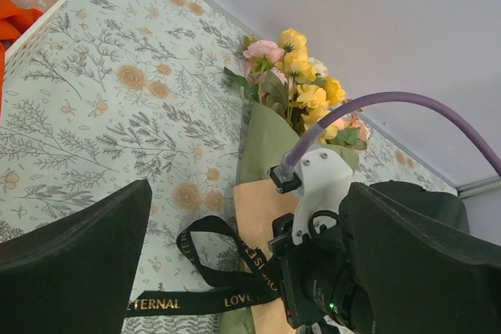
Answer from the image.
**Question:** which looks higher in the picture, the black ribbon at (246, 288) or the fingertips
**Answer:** the fingertips

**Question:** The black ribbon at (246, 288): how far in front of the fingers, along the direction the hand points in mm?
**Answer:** 53

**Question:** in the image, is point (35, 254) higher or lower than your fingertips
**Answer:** lower

